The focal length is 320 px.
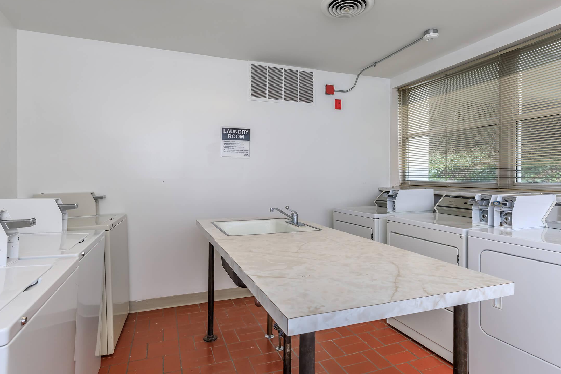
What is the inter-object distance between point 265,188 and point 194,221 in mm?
839

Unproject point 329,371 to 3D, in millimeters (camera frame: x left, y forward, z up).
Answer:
(-331, 2170, -1234)

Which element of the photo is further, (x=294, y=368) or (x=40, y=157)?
(x=40, y=157)

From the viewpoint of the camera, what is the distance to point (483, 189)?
2.99 metres

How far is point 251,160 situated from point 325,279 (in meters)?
2.49

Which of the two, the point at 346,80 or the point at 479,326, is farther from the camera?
the point at 346,80

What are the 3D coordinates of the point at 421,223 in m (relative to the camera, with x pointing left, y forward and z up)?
(-1.10, 2.49, -0.28)

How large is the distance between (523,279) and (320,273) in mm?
1352

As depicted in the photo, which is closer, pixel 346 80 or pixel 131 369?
pixel 131 369

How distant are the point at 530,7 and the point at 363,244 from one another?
2.27 m

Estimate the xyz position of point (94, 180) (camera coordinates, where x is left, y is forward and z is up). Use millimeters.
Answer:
(1736, 2995, 63)

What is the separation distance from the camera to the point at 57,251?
1503 millimetres

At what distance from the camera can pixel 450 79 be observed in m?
3.34

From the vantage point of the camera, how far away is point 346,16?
243 cm

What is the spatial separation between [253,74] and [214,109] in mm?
586

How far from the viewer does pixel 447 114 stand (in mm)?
3390

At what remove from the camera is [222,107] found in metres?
3.39

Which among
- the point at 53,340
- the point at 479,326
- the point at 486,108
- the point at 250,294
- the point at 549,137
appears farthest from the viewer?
the point at 250,294

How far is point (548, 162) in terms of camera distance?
248 centimetres

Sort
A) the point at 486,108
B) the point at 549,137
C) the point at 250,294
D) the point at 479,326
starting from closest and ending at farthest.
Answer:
1. the point at 479,326
2. the point at 549,137
3. the point at 486,108
4. the point at 250,294

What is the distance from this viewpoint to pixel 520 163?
8.84ft

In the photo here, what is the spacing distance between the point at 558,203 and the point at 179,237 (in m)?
3.16

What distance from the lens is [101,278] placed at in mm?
2180
